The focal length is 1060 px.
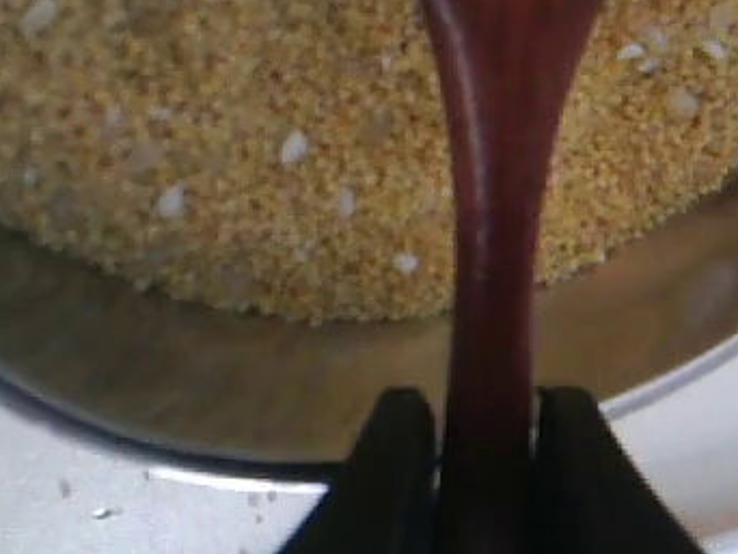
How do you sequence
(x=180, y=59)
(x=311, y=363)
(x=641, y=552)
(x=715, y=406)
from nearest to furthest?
(x=641, y=552) < (x=180, y=59) < (x=311, y=363) < (x=715, y=406)

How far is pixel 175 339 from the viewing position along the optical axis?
12.4 cm

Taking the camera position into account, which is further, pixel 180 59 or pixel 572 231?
pixel 572 231

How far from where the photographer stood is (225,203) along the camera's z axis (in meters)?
0.12

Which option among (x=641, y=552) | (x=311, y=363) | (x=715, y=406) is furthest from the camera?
(x=715, y=406)

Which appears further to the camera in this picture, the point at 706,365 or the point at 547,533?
the point at 706,365

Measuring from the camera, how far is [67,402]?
0.11 m

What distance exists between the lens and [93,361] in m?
0.11

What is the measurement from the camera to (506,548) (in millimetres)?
104

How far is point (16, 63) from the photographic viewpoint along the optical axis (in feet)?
0.34

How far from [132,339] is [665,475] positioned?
0.19 metres

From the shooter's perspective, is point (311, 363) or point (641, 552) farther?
point (311, 363)

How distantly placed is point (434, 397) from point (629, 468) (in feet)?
0.14

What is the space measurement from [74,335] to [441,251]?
0.157ft

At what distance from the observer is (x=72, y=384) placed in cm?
10.8

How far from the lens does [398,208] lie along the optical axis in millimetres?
133

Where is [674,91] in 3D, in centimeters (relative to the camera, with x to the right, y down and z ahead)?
(4.1, -2.5, 13.8)

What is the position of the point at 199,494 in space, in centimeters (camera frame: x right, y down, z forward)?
(-3.2, 4.2, 21.7)

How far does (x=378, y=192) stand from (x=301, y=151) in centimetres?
1.2

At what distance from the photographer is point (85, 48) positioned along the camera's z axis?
0.350 ft

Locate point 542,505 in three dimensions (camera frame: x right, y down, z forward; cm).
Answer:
(1.6, 2.2, 10.2)

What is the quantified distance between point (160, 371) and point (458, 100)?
46 millimetres

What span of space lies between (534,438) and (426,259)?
39 millimetres
